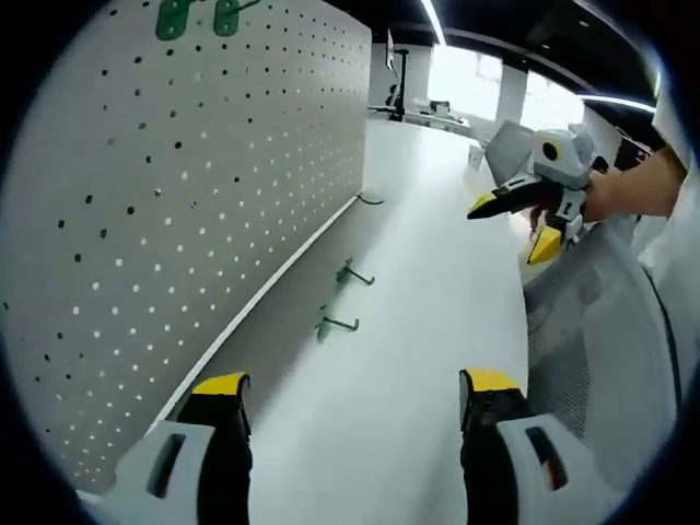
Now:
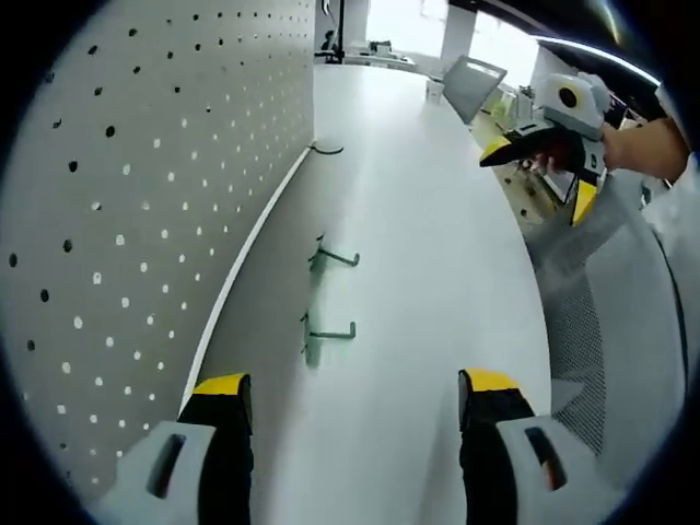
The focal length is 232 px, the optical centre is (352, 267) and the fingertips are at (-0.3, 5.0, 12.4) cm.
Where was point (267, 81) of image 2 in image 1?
[318, 127]
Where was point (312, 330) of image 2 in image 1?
[326, 316]
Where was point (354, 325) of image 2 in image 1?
[358, 321]
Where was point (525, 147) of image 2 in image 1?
[511, 201]
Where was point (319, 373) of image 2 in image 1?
[324, 346]
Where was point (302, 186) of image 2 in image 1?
[341, 229]
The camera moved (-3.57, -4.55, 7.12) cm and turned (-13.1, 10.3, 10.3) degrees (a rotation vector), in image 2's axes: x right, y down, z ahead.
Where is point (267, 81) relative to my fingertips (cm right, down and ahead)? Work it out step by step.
Same point in image 1: (318, 127)
Lens distortion: too large to triangulate
Estimated depth ≈ 16.6 cm
Right of the camera ≈ -8.6 cm
Down from the camera ≈ -18.8 cm
From the fingertips = (right, down, depth) − fingertips = (-8.6, -18.8, 16.6) − (-0.3, 5.0, 12.4) = (-8.3, -23.8, 4.2) cm
Would closing now pinch that exact spot? no
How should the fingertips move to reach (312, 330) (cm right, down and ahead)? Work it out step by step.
Same point in image 1: (326, 316)
Lens distortion: small
With the camera's turn undone = (326, 316) rotated by (13.1, -10.3, -10.3) degrees = (288, 271)
Shift in y = 271 − 330 = -59 px
Pixels from centre = 271 − 267 = 4 px
Depth = (focal length × move down − pixels from centre × move ahead) ÷ shift = (232 × (-4.55) − 4 × 7.12) ÷ (-59) = (-1055.6 − 28.48) ÷ (-59) = -1084.08 ÷ (-59) = 18.4 cm
Right of the camera ≈ -3.3 cm
Down from the camera ≈ 5.2 cm
From the fingertips = (right, down, depth) − fingertips = (-3.3, 5.2, 18.4) − (-0.3, 5.0, 12.4) = (-3.0, 0.2, 6.0) cm
Would closing now pinch that exact spot? no
